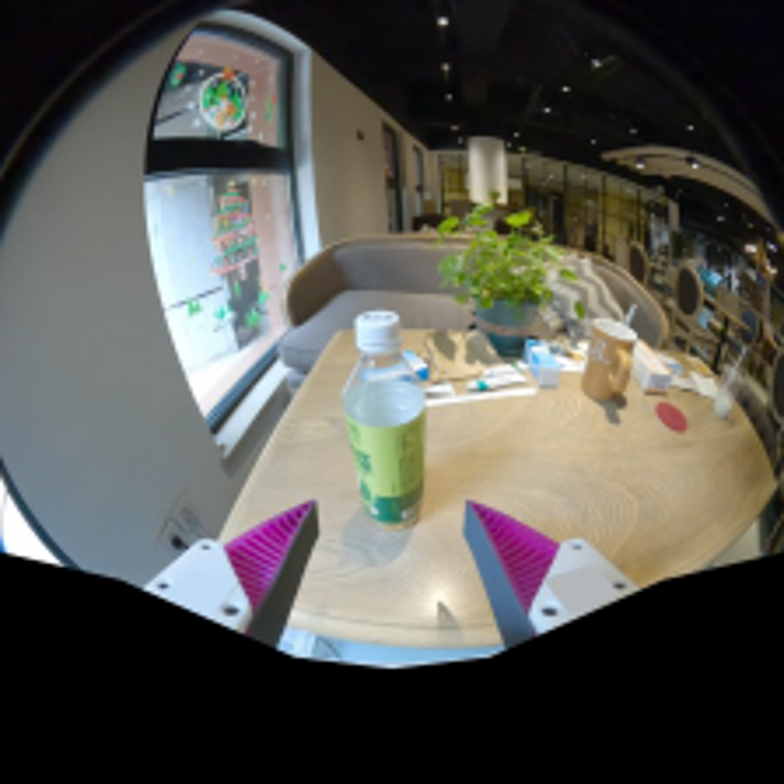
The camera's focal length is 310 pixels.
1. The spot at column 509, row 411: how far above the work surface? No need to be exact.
Its height is 0 centimetres.
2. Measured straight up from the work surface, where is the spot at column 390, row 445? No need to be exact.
It's 12 centimetres up.
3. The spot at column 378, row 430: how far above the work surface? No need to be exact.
Its height is 14 centimetres.
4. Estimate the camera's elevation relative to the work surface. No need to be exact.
It's 29 centimetres up.
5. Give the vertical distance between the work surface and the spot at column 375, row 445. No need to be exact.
It's 12 centimetres up.
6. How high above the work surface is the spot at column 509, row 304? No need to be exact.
It's 11 centimetres up.
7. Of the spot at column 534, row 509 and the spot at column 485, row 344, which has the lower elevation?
It's the spot at column 534, row 509.
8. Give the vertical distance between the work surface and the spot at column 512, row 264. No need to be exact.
Its height is 19 centimetres.
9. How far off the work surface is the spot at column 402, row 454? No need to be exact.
Its height is 11 centimetres.
